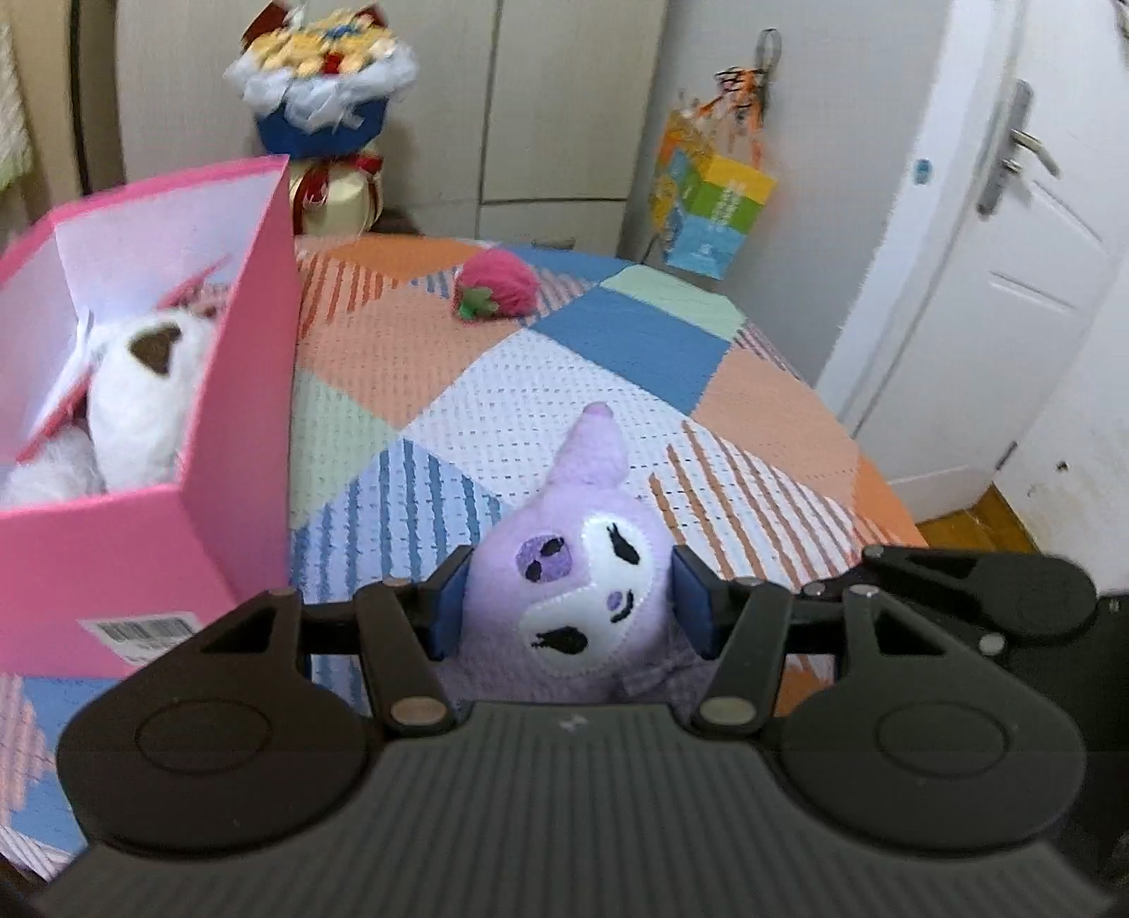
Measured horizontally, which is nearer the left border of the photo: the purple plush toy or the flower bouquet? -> the flower bouquet
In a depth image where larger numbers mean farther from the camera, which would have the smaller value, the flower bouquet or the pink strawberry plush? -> the pink strawberry plush
